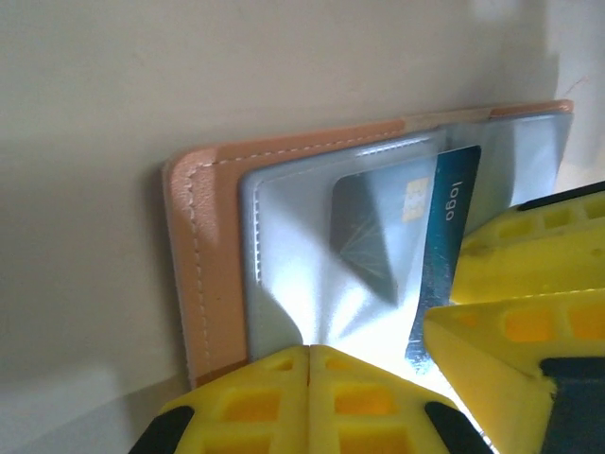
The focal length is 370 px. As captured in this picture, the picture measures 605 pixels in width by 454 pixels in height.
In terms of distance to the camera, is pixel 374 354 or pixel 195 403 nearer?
pixel 195 403

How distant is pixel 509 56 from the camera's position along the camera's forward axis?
0.379 ft

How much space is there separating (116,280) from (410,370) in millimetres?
104

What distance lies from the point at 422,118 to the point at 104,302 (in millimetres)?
83

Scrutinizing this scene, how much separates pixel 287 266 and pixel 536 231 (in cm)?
8.3

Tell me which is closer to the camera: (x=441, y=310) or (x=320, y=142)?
(x=320, y=142)

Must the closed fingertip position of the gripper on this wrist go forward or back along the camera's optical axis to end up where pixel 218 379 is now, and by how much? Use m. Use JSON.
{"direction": "back", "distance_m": 0.019}

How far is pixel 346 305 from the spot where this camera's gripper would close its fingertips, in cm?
1.7

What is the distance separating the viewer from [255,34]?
6.6cm

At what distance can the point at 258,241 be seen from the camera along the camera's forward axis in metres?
0.074

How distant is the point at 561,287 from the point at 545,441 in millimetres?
52

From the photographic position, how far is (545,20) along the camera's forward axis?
121mm

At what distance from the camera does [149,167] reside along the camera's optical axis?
0.205ft

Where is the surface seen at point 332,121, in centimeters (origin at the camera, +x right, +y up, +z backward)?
(0.6, 2.3, -8.2)

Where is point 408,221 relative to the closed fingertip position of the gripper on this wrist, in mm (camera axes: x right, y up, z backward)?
(27, 36, -7)

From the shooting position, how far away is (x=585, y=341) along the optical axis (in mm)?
76

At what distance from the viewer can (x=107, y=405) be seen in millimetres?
73

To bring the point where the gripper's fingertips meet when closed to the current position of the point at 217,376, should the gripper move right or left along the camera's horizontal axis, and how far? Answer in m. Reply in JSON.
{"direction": "left", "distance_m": 0.020}

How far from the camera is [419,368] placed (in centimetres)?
13.3

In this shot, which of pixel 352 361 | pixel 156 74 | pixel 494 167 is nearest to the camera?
pixel 156 74

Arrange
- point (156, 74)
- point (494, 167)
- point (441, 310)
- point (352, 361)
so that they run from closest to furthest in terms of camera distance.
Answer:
point (156, 74)
point (352, 361)
point (441, 310)
point (494, 167)

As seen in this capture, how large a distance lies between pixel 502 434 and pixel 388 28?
9.7cm

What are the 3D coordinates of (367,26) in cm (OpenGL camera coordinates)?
(1.4, 4.3, -7.9)

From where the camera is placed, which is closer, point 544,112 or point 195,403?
point 195,403

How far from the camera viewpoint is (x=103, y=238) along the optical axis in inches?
2.44

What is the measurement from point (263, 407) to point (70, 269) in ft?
0.143

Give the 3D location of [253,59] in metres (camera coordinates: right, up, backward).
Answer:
(-0.009, 0.030, -0.067)
